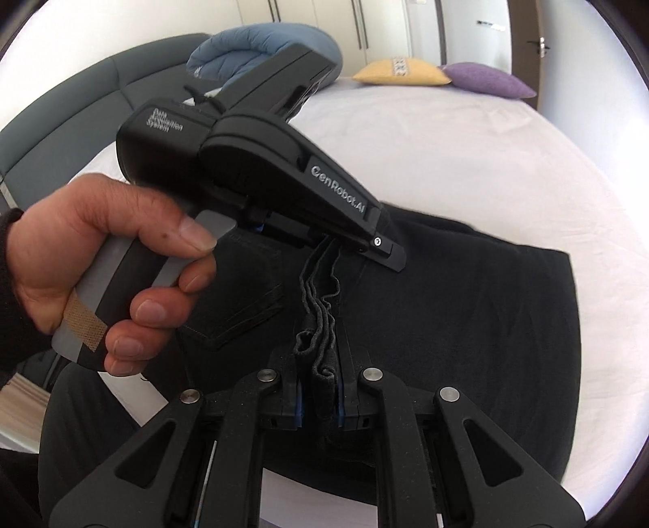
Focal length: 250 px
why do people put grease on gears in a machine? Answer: it cuts down friction and wear so the gears run smoothly and last longer.
Please tell me the depth of the yellow pillow at (402,71) as seen from the camera. Answer in a sentence. Answer: The yellow pillow at (402,71) lies at roughly 806 mm from the camera.
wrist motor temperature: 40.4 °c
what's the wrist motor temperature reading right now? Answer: 40.4 °c
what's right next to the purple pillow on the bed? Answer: a yellow pillow
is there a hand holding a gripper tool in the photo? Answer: yes, a hand on the left is holding one.
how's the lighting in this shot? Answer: bright and fairly even
